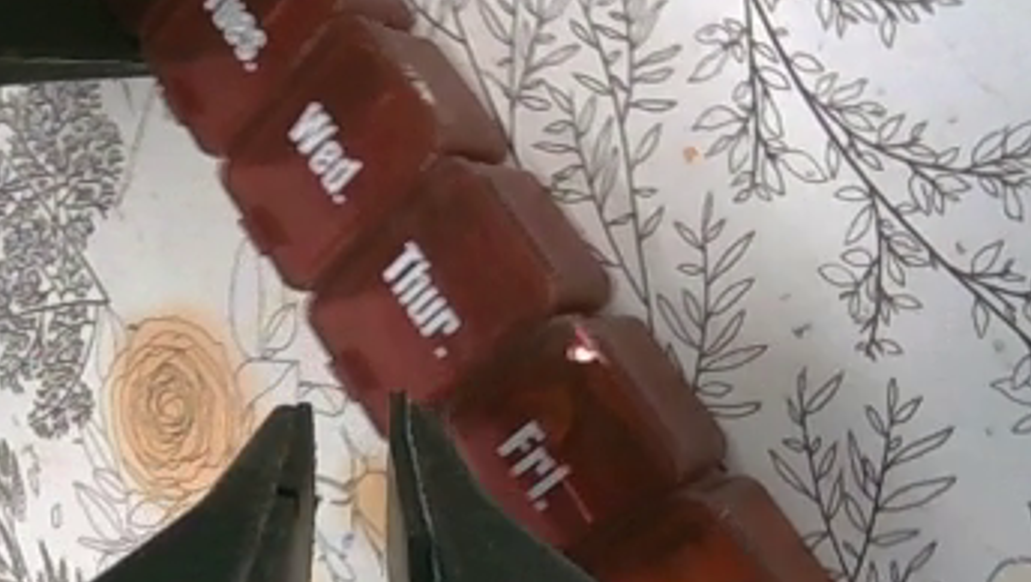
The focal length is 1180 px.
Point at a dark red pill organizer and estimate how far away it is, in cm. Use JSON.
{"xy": [457, 295], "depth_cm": 17.0}
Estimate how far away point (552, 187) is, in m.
0.185
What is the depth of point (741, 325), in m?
0.168
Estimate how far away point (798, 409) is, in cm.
16.4
